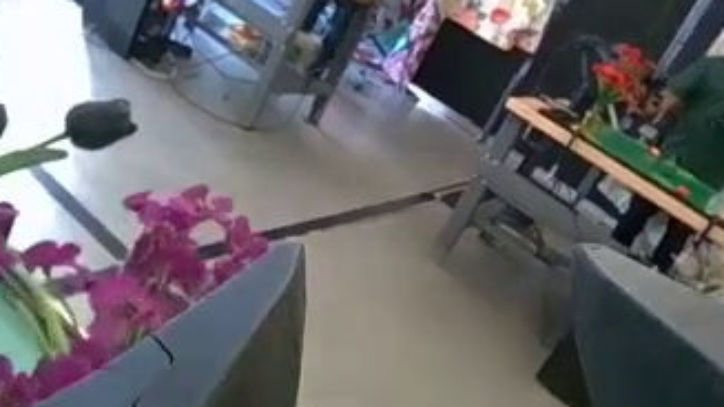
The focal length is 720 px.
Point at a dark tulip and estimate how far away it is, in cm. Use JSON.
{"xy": [98, 120], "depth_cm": 49.2}
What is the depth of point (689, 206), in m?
2.688
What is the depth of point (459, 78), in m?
5.450
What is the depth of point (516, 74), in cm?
527.1
